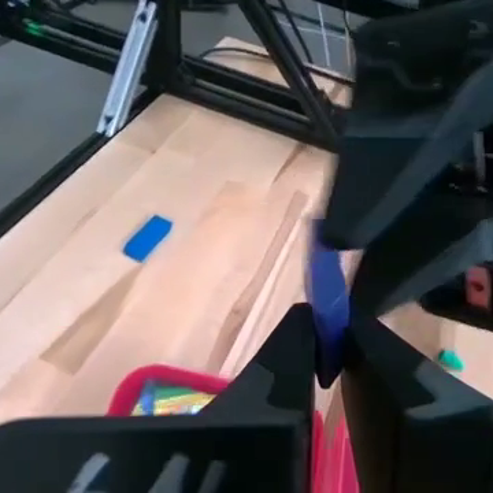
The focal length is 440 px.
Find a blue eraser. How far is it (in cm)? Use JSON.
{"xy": [147, 238], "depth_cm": 40.7}
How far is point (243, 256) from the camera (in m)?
0.41
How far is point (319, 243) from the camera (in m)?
0.10
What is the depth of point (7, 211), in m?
0.40
